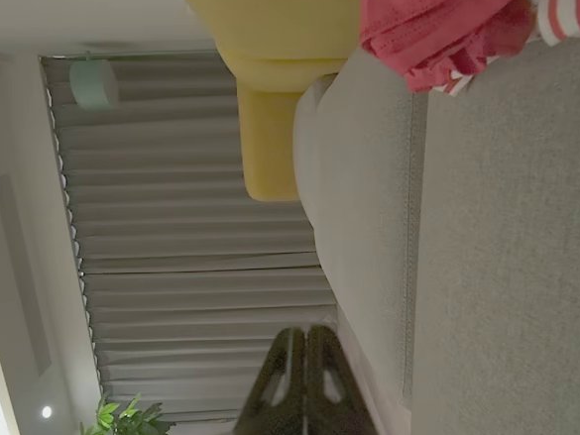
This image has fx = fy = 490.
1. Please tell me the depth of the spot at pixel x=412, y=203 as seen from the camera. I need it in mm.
It's roughly 576 millimeters from the lens.
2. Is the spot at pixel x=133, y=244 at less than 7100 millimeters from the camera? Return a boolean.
True
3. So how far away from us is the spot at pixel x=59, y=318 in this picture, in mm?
3811 millimeters from the camera.
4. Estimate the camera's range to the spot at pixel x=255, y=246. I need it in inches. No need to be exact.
Approximately 150 inches.
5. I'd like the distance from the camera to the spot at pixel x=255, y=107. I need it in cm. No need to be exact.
Close to 276 centimeters.
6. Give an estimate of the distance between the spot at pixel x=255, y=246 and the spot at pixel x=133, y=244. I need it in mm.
It's about 931 millimeters.
